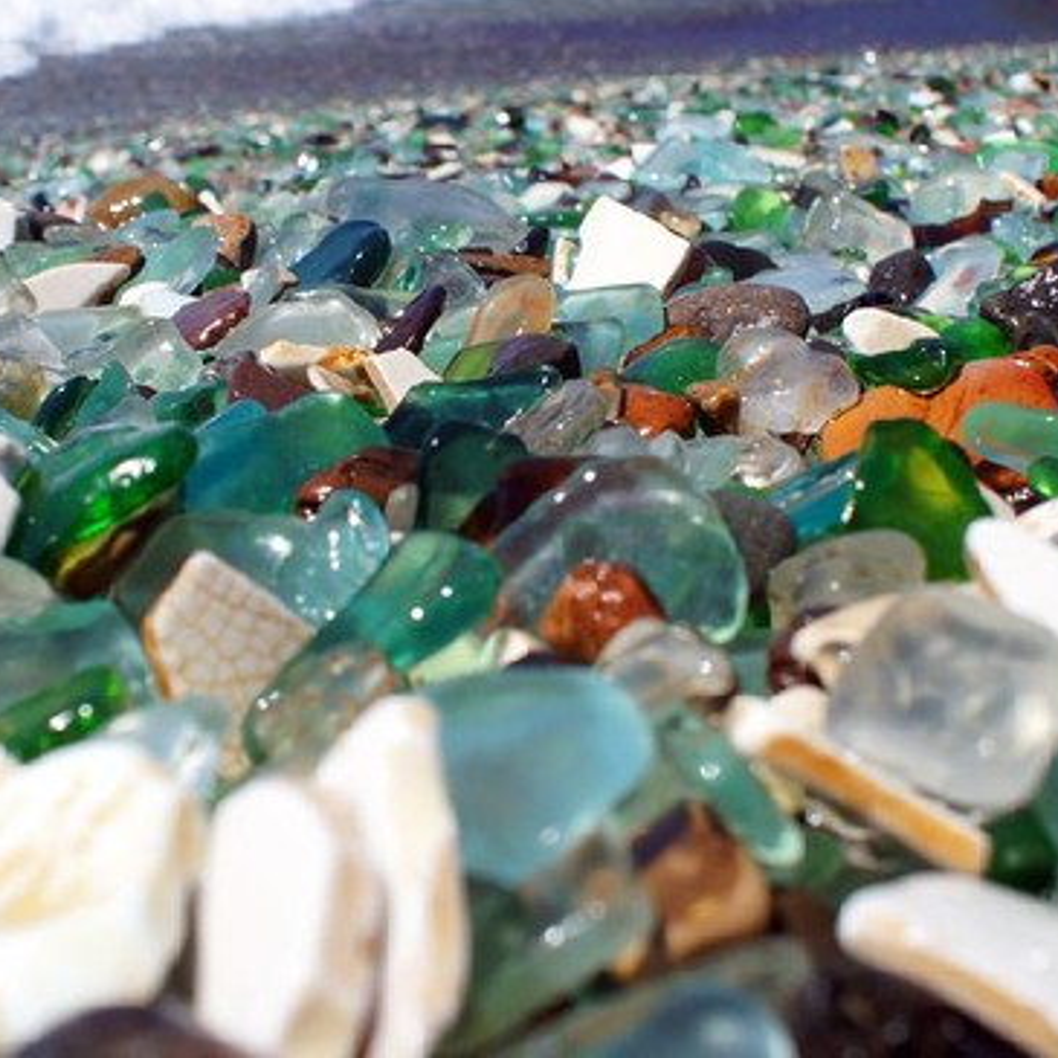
Estimate depth: the turquoise glass piece at <271, 555>. In inches, please. Use a full sentence.

From the lens, the turquoise glass piece at <271, 555> is about 11.1 in away.

How long is the turquoise glass piece at <271, 555> in reality? In inches, please. Use a full sentence.

At full length, the turquoise glass piece at <271, 555> measures close to 1.3 in.

